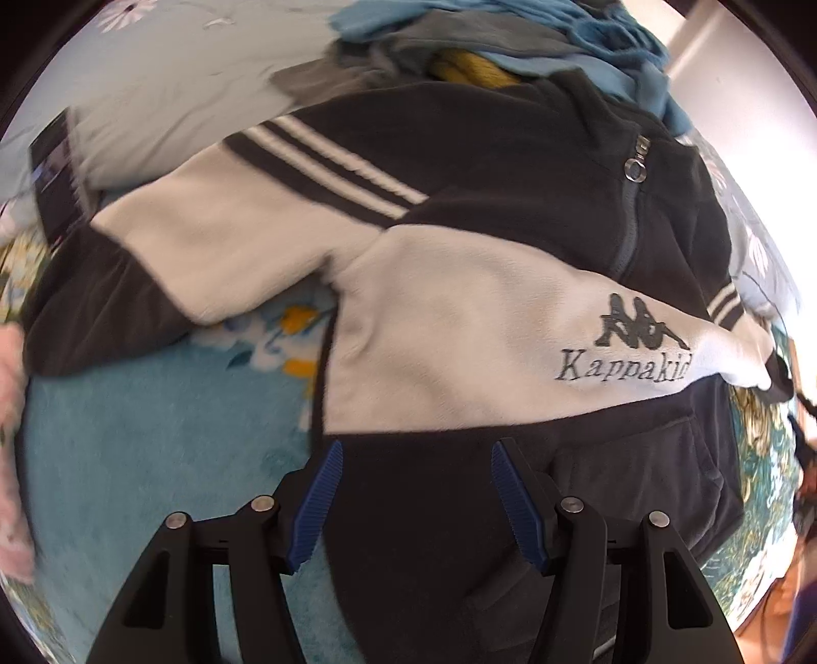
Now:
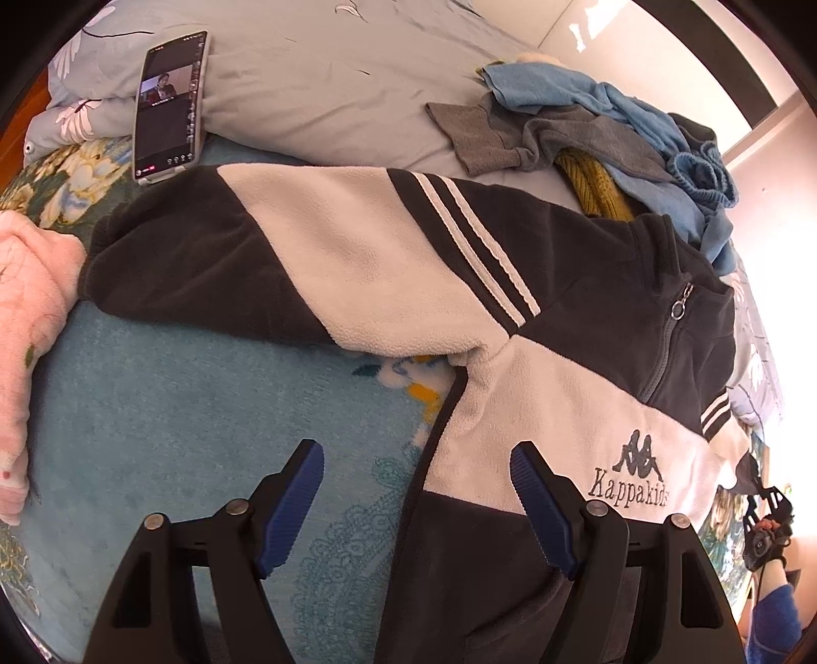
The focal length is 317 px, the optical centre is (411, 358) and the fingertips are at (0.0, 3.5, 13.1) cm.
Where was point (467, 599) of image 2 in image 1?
[447, 554]
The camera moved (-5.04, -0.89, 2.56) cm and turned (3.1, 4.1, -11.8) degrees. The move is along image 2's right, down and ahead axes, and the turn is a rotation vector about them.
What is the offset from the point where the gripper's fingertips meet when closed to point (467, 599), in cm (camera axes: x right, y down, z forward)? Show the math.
Same point in image 1: (447, 554)
Lens distortion: too large to triangulate
Depth by eye: about 16.5 cm
Right of the camera: about 3.8 cm
Down from the camera: about 16.2 cm
From the fingertips = (right, down, depth) - fingertips = (3.8, 16.2, 16.5) - (0.0, 3.5, 13.1) = (3.8, 12.7, 3.4) cm
Is that point where the fingertips would close? no
